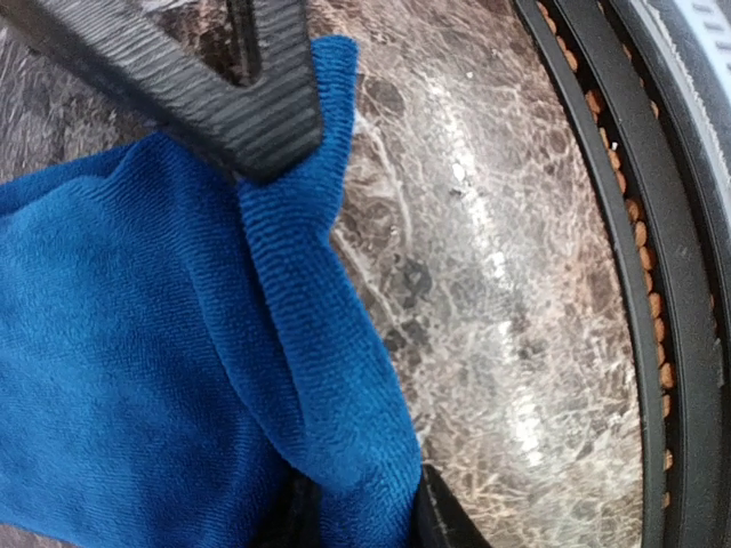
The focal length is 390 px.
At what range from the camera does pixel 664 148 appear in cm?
10.2

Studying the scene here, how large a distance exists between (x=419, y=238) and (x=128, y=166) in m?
0.086

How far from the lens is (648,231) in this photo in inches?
4.09

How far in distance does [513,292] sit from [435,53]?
0.078m

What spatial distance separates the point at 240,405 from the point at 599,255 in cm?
10.9

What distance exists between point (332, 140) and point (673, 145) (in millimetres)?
121

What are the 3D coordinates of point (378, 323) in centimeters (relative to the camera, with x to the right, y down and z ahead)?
(0.6, 1.3, 10.3)

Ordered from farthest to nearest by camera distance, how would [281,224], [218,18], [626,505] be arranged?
[218,18], [626,505], [281,224]

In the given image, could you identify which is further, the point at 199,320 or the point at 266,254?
the point at 199,320

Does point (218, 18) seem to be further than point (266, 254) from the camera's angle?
Yes

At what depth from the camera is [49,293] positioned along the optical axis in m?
0.099

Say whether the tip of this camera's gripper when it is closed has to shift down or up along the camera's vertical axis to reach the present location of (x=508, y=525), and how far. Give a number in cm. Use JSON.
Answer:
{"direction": "down", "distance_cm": 2.2}

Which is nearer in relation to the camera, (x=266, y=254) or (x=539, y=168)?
(x=266, y=254)

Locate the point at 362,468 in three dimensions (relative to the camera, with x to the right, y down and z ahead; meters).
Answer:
(0.001, 0.039, 0.072)

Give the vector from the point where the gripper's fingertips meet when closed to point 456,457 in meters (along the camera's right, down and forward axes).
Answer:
(0.025, -0.003, 0.006)

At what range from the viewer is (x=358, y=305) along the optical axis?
7.9cm

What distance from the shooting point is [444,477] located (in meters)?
0.099

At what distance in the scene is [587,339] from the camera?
0.099m

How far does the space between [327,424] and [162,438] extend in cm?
5.5

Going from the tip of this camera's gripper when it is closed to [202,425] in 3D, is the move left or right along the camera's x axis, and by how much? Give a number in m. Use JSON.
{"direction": "left", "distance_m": 0.044}

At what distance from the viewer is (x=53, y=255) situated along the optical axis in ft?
0.325

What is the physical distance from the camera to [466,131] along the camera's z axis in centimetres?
10.7

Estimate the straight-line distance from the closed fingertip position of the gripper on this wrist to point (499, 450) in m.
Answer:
0.039

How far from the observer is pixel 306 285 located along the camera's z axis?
0.242 ft

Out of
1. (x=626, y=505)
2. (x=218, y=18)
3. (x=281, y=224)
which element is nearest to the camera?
(x=281, y=224)

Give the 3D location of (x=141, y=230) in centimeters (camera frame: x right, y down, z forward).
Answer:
(-6.1, -1.3, 10.0)

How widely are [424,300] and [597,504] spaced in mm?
89
